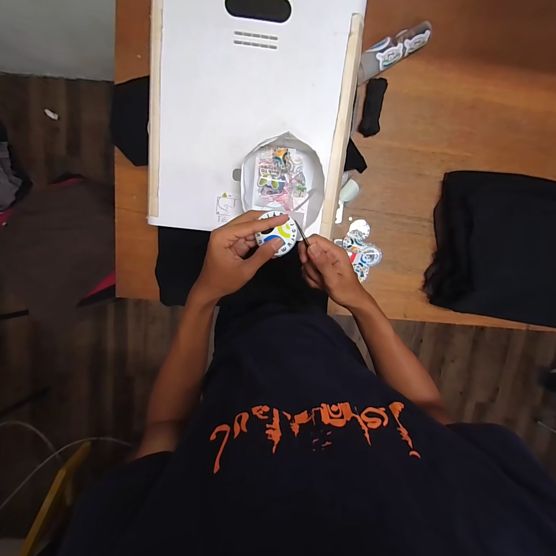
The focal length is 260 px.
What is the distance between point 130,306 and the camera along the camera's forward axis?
1.52 meters

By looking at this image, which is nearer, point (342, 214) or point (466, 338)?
point (342, 214)

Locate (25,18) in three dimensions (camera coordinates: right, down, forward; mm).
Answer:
(-1184, -1220, 1209)

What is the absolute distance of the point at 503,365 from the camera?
1670 mm

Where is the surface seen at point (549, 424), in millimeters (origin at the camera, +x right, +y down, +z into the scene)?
(1897, 1025, 1800)

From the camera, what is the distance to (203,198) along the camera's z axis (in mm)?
540

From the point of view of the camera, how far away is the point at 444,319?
76.1 cm

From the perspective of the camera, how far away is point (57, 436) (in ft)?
5.34

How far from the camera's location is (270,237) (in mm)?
351

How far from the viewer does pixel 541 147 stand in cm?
71.6

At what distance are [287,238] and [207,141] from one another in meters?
0.31

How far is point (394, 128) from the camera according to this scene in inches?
26.89

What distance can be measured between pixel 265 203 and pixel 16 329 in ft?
5.91

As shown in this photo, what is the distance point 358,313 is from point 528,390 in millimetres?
2164

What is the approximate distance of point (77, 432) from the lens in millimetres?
1616

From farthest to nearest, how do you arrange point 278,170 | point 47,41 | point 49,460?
point 49,460, point 47,41, point 278,170

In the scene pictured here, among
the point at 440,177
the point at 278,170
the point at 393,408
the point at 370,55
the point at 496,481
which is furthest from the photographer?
the point at 440,177

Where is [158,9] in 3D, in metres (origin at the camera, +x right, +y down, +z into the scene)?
(-0.225, -0.504, 0.483)

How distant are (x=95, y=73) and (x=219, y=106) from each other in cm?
147.8

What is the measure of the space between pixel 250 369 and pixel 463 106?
0.84 metres

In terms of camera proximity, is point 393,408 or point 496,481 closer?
point 496,481

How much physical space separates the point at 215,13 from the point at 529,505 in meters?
0.81
